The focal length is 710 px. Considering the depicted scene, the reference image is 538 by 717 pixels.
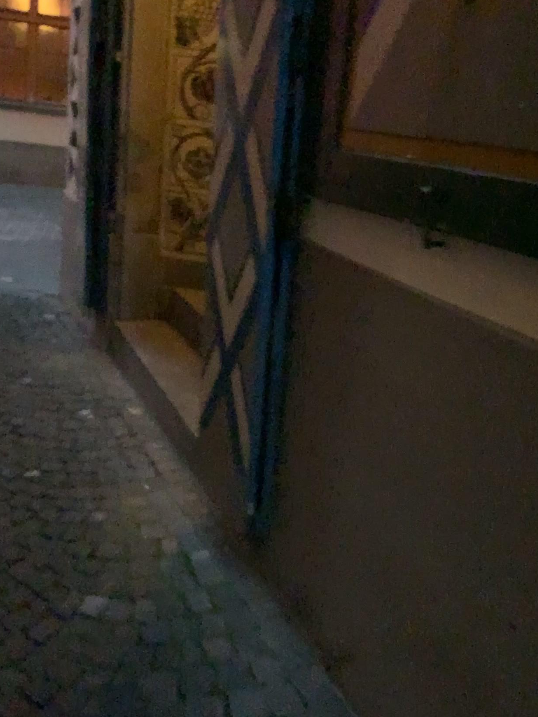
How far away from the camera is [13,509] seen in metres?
2.30

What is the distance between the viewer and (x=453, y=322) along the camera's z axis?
1.22 m

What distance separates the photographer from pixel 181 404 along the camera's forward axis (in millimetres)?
2668

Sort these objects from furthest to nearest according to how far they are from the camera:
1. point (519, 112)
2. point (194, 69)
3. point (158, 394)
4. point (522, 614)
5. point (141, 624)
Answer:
point (194, 69), point (158, 394), point (141, 624), point (522, 614), point (519, 112)

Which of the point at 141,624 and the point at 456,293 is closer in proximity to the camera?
the point at 456,293

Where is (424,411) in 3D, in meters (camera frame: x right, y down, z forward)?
(0.29, 0.10, 1.31)

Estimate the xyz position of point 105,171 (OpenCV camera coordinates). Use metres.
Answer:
(-0.80, -0.92, 3.44)

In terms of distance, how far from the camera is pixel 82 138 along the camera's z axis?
3.36 meters

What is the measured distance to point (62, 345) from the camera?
378cm

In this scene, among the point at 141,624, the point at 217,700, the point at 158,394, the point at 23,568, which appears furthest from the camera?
the point at 158,394

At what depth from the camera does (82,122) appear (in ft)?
10.9

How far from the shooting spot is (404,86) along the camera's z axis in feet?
4.13

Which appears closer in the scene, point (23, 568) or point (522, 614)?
point (522, 614)

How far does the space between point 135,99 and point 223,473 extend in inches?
78.3

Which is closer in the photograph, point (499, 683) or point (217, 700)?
point (499, 683)

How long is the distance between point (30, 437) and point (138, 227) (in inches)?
48.1

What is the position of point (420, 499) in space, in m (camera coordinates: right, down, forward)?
(0.29, 0.27, 1.34)

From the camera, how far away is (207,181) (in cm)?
341

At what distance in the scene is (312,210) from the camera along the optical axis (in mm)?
1632

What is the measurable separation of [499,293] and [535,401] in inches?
7.3

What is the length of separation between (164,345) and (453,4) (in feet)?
7.46

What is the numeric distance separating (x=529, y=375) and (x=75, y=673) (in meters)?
1.26

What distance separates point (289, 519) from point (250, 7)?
127 centimetres
